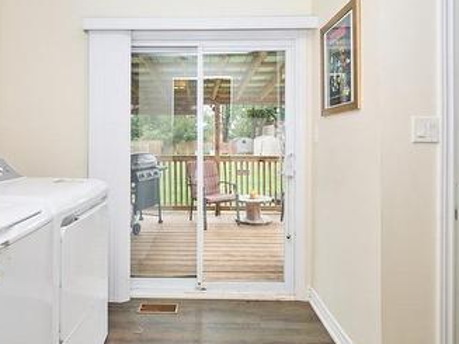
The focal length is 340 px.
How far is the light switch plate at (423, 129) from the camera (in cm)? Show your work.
Endpoints: (411, 129), (439, 129)
True size ≈ 12.6 cm
Size in the image = 439 − 411 = 28 px
Depth = focal length × true size ÷ size in the image = 340 × 12.6 ÷ 28 = 153.0 cm
